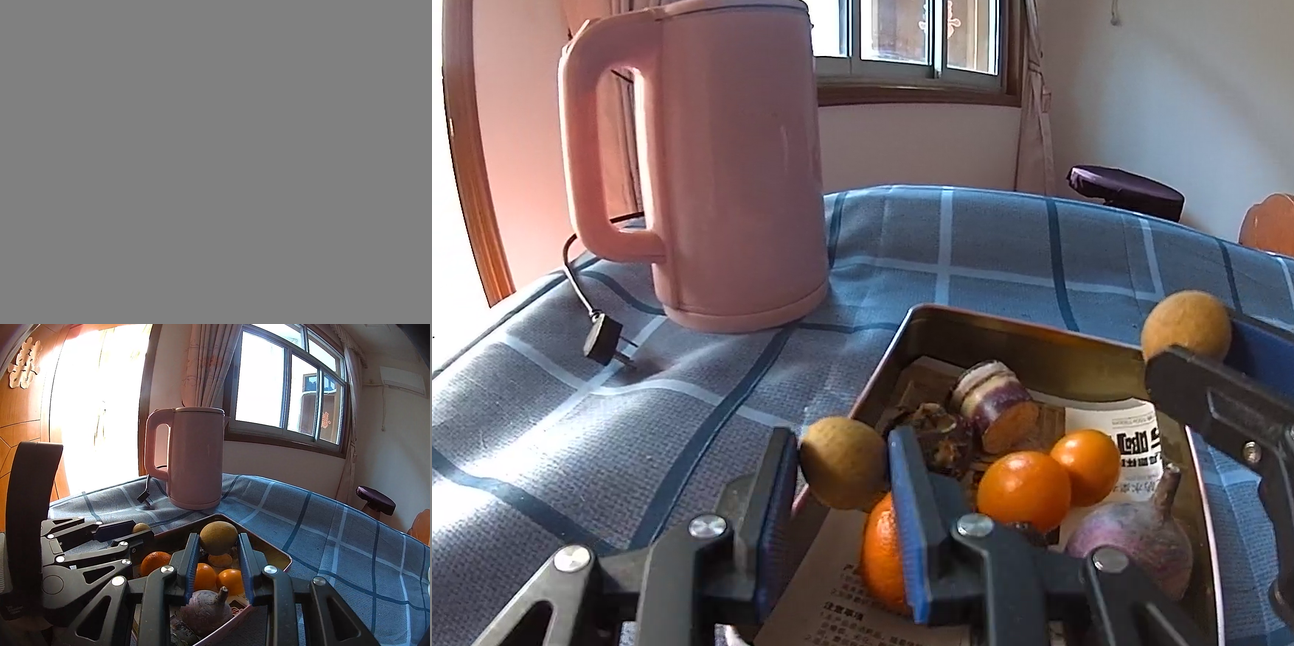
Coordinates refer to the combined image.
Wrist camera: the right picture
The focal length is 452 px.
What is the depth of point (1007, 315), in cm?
33.1
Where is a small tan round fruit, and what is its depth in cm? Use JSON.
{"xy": [841, 472], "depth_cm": 11.2}
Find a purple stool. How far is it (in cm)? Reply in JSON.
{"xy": [1125, 189], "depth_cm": 165.2}
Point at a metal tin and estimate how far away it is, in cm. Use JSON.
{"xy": [1010, 330], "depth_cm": 23.5}
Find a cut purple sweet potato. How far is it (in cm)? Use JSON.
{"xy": [996, 406], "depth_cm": 19.5}
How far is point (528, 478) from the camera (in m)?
0.159
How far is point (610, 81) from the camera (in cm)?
68.5
